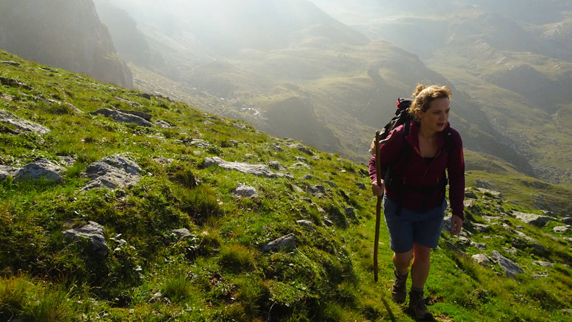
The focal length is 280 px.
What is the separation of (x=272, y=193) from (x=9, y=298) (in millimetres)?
6799

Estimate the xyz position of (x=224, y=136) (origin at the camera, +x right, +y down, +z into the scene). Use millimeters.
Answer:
(-3970, -1540, 18141)

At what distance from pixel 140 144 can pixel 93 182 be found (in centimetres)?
490

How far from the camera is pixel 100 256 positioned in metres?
4.93

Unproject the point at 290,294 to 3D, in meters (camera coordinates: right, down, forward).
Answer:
(0.08, 2.68, 5.70)

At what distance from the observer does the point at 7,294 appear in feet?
11.9

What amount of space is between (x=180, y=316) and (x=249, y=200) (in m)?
4.37

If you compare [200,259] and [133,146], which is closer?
[200,259]

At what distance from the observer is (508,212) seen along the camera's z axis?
1097 inches

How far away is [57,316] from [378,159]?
5974 mm

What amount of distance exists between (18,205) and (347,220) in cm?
1153

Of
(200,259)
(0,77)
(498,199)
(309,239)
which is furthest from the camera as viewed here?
(498,199)

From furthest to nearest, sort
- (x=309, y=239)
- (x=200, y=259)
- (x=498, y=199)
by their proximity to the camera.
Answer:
(x=498, y=199)
(x=309, y=239)
(x=200, y=259)

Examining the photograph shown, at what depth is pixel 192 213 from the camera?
7.34 meters

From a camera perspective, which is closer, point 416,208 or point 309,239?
point 416,208

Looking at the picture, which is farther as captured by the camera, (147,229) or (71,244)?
(147,229)

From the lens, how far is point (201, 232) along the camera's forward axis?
21.7 ft

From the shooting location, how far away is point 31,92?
47.0 feet

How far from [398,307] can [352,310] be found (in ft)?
4.90

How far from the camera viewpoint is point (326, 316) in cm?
576

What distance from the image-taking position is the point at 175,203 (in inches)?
285

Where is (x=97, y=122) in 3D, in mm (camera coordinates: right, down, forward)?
(-8604, -1748, 12898)

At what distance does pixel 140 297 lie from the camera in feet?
15.2
